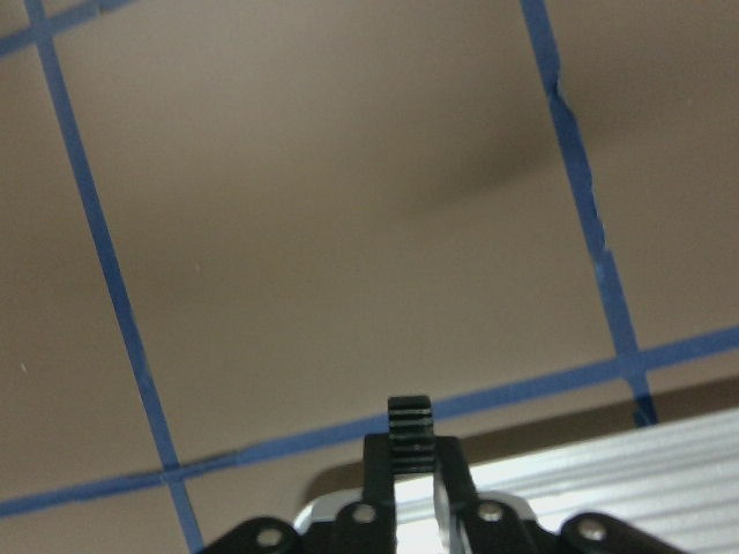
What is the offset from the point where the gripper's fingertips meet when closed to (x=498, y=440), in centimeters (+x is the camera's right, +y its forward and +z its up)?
(4.9, 9.7, -2.1)

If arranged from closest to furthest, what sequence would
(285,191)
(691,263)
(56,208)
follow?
(691,263)
(285,191)
(56,208)

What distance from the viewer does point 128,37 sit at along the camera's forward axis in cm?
27.7

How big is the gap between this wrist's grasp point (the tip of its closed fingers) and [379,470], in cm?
2.7

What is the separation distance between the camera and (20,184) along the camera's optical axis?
0.30 meters

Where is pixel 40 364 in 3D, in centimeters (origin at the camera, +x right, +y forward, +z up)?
(-18.7, 30.2, -4.9)

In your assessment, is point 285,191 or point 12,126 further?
point 12,126

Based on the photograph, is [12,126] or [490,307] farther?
[12,126]

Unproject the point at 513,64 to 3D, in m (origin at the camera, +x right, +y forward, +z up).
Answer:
(0.064, 0.243, 0.097)

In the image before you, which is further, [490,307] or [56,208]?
[56,208]

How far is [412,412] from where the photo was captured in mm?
151

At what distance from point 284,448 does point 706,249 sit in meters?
0.22

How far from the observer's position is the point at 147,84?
0.910 ft

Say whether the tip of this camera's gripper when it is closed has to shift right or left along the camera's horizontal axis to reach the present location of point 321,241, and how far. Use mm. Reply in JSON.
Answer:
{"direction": "left", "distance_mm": 37}

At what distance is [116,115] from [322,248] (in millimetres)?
132

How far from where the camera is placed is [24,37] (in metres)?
0.29

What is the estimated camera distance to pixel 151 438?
0.959ft

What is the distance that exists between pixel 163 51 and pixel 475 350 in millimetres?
218

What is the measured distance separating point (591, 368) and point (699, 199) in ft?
0.29

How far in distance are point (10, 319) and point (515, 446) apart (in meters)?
0.28

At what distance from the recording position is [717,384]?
23.7 cm

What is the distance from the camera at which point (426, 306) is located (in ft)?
0.85

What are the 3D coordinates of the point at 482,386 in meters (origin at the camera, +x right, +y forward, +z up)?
(0.053, 0.257, -0.052)

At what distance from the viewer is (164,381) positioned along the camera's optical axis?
0.29 metres

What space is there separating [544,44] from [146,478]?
300mm

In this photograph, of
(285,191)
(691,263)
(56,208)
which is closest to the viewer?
(691,263)

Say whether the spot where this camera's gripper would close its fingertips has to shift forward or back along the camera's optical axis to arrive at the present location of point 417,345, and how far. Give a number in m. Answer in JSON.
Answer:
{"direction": "forward", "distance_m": 0.101}
